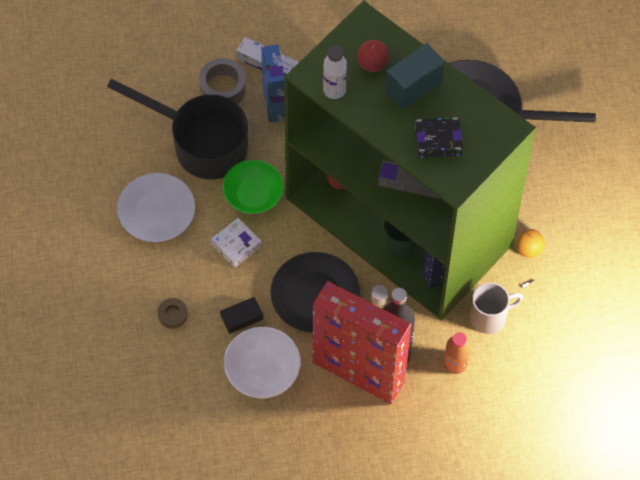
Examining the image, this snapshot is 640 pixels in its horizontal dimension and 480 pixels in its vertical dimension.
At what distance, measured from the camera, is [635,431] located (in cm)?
451.5

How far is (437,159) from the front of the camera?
420.5cm

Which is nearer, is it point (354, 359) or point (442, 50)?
point (354, 359)

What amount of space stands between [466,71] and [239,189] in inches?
23.68

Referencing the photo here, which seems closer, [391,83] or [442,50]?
[391,83]

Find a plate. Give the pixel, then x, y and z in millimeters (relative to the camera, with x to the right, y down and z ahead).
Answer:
(306, 285), at (-30, 100, 4659)

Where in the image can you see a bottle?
(457, 353)

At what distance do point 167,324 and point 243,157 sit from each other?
442 mm

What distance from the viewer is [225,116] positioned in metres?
4.838

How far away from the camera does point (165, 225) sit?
185.94 inches

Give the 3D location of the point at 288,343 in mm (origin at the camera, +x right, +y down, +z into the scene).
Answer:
(-68, 223, 4560)

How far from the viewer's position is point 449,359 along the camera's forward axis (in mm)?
4518

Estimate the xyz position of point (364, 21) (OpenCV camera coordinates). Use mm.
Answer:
(91, -449, 4349)

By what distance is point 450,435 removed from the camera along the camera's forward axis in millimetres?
4508

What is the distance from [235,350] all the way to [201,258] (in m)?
0.249

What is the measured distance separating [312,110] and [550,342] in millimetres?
725

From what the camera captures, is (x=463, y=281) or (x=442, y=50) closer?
(x=463, y=281)

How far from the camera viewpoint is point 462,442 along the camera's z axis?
14.766 feet

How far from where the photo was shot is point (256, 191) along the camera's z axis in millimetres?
4764
